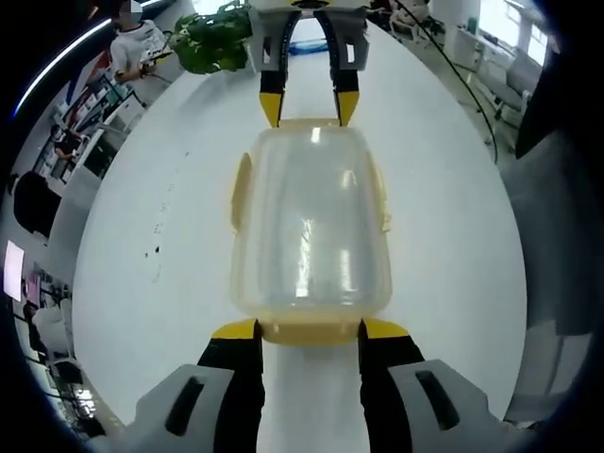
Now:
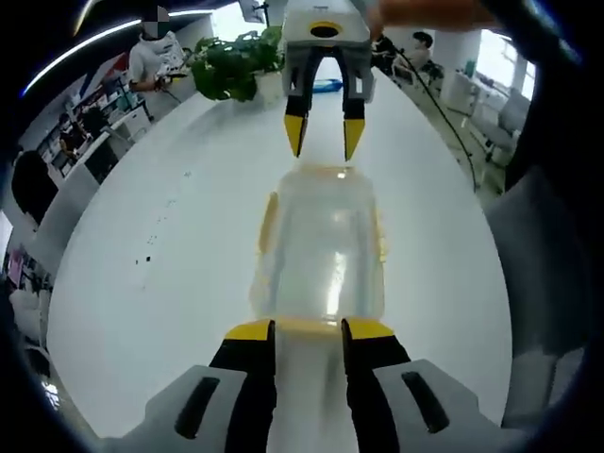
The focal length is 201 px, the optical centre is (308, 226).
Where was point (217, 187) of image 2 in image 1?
[216, 164]
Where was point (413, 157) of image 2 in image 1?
[421, 115]
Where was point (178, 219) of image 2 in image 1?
[181, 203]
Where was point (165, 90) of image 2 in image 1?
[152, 74]
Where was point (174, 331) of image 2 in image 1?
[190, 318]
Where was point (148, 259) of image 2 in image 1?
[157, 250]
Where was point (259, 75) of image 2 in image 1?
[247, 41]
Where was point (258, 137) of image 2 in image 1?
[253, 105]
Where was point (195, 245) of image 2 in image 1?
[201, 228]
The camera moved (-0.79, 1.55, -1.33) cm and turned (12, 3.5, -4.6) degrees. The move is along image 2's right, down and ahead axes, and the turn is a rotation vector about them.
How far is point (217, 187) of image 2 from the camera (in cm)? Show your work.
Match in image 1: (216, 164)
Lens distortion: too large to triangulate
Estimated depth ~ 33.7 cm
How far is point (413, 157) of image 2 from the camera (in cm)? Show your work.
Match in image 1: (421, 115)
Lens distortion: too large to triangulate
Estimated depth ~ 35.5 cm
